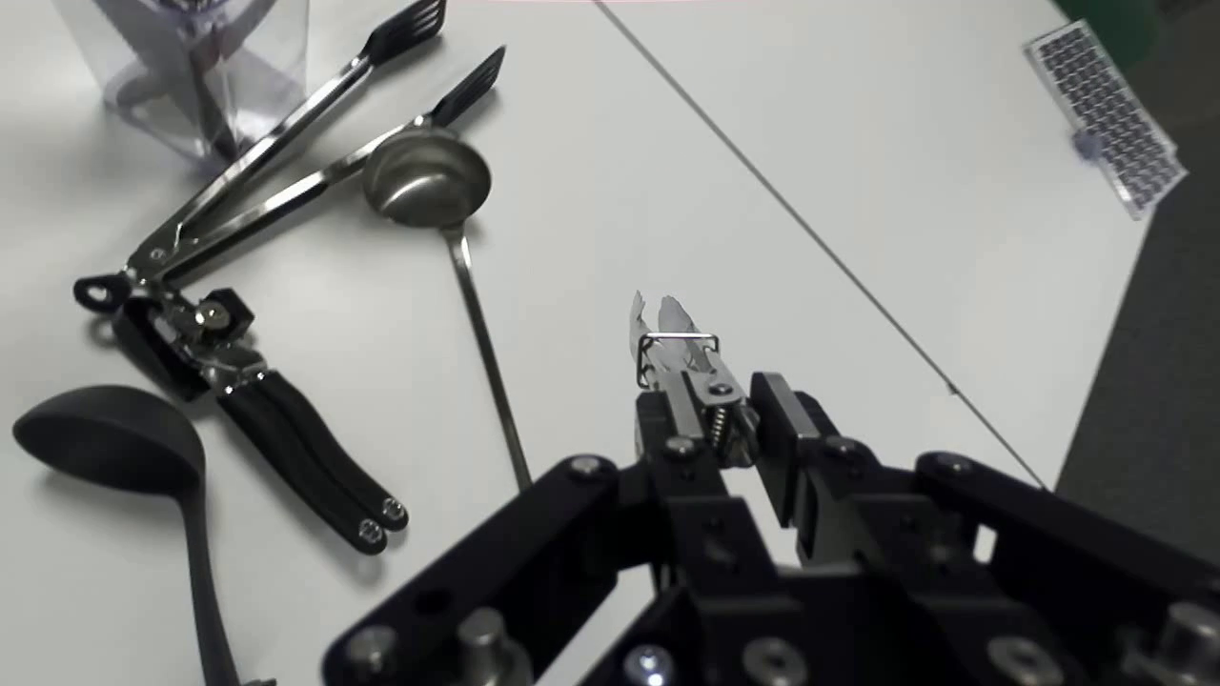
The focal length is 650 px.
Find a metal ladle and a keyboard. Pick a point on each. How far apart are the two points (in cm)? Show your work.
Metal ladle: pixel (429, 181), depth ≈ 46.9 cm
Keyboard: pixel (1106, 114), depth ≈ 96.0 cm
Gap across the image ≈ 89.4 cm
Depth gap = 96.0 - 46.9 = 49.1 cm
Total distance = √(gap across the image² + depth gap²) = √(89.4² + 49.1²) = 102.0 cm
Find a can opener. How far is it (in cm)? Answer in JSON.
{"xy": [296, 448], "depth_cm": 38.6}
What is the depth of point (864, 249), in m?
0.680
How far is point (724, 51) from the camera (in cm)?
68.2
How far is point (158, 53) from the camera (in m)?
0.352
